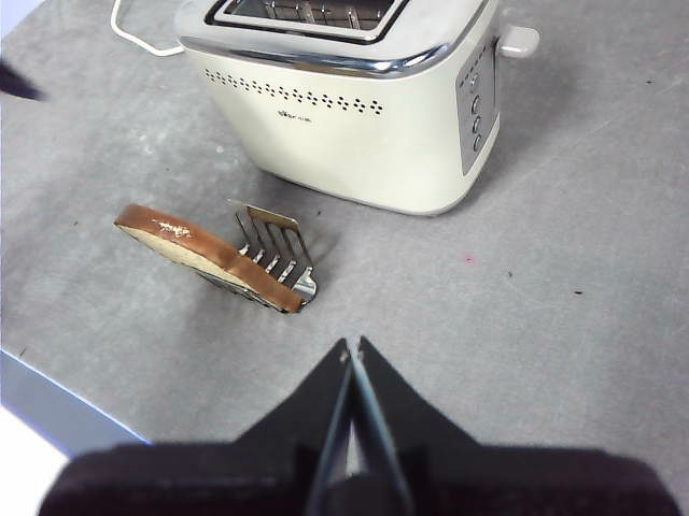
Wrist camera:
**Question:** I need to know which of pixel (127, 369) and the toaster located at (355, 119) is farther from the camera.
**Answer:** Pixel (127, 369)

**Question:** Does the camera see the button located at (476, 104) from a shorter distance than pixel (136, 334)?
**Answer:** Yep

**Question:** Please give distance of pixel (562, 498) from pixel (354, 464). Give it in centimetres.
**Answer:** 20.1 centimetres

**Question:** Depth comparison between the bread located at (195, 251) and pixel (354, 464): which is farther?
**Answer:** The bread located at (195, 251)

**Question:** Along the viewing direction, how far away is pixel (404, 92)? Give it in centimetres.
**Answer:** 32.5 centimetres

